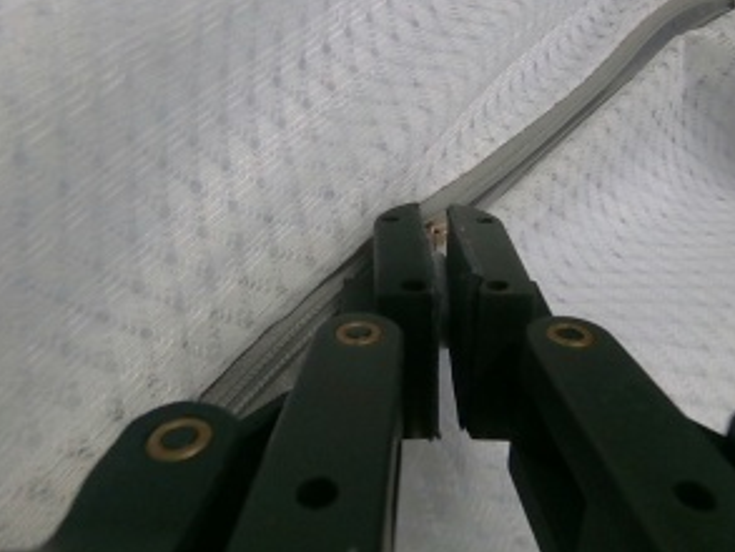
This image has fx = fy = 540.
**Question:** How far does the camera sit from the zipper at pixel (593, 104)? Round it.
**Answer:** The z-distance from the camera to the zipper at pixel (593, 104) is 15 centimetres.

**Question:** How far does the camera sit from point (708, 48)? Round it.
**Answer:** The z-distance from the camera to point (708, 48) is 15 centimetres.

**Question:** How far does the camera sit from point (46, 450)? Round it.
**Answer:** The z-distance from the camera to point (46, 450) is 9 centimetres.

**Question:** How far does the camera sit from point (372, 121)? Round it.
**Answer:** The z-distance from the camera to point (372, 121) is 13 centimetres.

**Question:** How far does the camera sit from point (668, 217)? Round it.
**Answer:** The z-distance from the camera to point (668, 217) is 15 centimetres.

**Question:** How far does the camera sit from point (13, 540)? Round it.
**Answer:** The z-distance from the camera to point (13, 540) is 9 centimetres.

